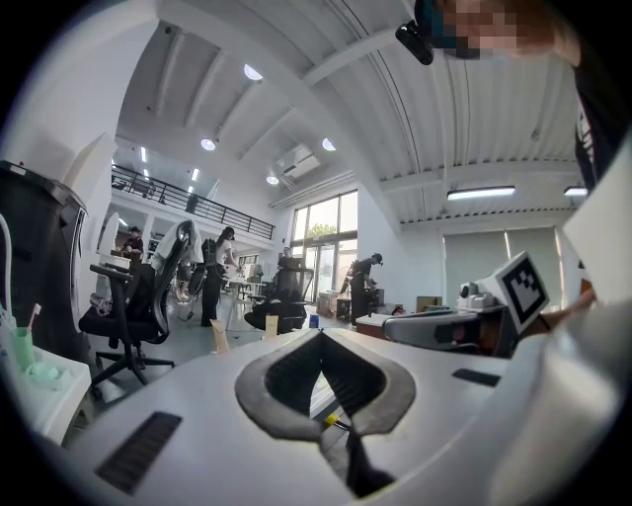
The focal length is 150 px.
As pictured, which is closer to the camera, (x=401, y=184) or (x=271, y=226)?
(x=401, y=184)

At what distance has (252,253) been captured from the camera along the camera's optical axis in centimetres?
666.9

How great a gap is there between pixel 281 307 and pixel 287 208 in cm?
559.3

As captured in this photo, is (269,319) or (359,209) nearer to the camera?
(269,319)

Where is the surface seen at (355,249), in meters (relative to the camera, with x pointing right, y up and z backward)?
(1.212, 0.127, -4.726)

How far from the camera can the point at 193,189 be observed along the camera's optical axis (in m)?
4.758

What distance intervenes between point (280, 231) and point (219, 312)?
14.151 feet

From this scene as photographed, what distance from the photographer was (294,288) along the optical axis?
1739mm

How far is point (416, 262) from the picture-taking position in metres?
3.476

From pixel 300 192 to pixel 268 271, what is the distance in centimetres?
336.9

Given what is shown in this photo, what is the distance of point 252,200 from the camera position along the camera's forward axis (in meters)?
5.972

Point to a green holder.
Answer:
[20, 351]

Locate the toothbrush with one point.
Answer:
(34, 313)

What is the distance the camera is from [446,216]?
9.916 ft

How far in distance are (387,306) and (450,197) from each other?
2.646 meters

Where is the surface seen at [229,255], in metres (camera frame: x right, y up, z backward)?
(-1.397, -0.032, -2.163)

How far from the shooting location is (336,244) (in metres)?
5.134

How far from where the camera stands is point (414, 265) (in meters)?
3.488

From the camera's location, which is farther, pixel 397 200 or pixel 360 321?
pixel 397 200
